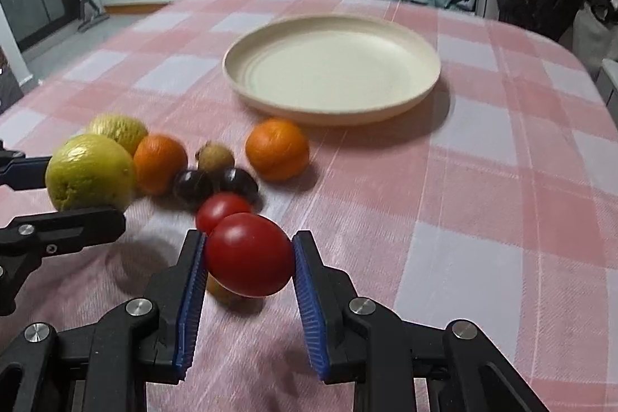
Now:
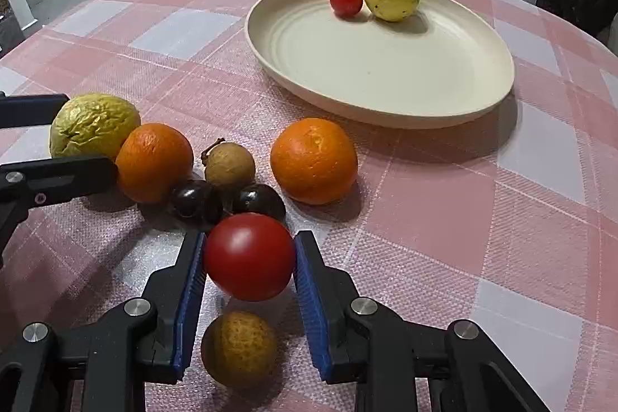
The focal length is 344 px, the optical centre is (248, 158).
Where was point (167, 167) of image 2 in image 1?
[169, 163]
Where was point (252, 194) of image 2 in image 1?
[232, 175]
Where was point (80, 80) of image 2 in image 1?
[94, 115]
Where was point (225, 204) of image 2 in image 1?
[214, 185]
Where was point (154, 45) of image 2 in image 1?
[153, 85]
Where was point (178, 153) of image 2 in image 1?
[176, 152]
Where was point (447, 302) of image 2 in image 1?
[389, 238]
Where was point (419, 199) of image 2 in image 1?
[362, 172]
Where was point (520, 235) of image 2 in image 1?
[451, 190]
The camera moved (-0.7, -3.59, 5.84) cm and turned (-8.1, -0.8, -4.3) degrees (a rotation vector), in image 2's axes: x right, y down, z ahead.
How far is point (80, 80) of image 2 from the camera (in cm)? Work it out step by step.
Same point in image 1: (94, 115)
Lens distortion: too large to triangulate
Depth ≈ 25.4 cm
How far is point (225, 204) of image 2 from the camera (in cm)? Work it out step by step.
Same point in image 1: (214, 185)
Lens distortion: small
Without the rotation = (214, 185) rotated by (8.1, 0.8, 4.3) degrees = (219, 134)
Disparity in y = 134 - 204 = -70 px
Pixels from centre = 134 - 158 = -24 px
Depth = (focal length × move down - pixels from centre × move ahead) / disparity = (344 × (-3.59) - (-24) × 5.84) / (-70) = (-1234.96 - (-140.16)) / (-70) = -1094.8 / (-70) = 15.6 cm
